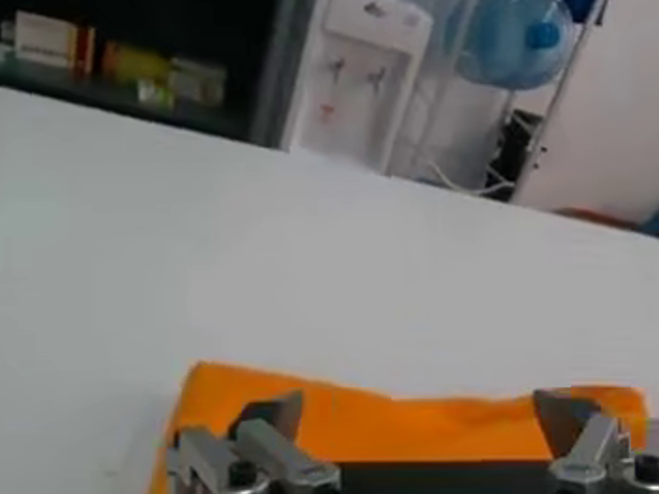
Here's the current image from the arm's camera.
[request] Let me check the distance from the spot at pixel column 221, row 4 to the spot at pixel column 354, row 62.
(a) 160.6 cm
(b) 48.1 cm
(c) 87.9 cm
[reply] (b) 48.1 cm
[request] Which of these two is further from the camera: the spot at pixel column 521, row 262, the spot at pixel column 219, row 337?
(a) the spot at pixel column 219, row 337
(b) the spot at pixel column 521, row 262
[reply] (b) the spot at pixel column 521, row 262
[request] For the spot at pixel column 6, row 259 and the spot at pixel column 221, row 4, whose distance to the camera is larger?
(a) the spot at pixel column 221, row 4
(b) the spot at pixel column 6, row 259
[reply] (a) the spot at pixel column 221, row 4
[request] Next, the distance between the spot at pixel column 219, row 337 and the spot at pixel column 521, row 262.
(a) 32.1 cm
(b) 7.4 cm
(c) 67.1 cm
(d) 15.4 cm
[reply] (a) 32.1 cm
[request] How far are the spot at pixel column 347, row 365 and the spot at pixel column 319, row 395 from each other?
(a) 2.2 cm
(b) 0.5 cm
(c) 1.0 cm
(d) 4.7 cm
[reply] (d) 4.7 cm
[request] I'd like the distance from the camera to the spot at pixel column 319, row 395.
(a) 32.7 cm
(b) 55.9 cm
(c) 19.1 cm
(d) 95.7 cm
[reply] (a) 32.7 cm
